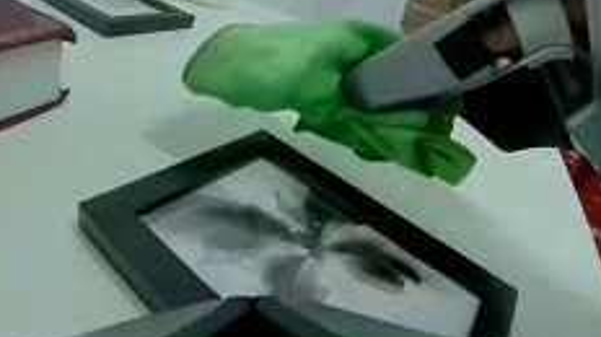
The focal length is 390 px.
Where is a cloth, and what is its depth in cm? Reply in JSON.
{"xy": [306, 81], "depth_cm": 18.4}
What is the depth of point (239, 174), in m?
0.186
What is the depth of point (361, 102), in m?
0.187
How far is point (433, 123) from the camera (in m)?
0.174
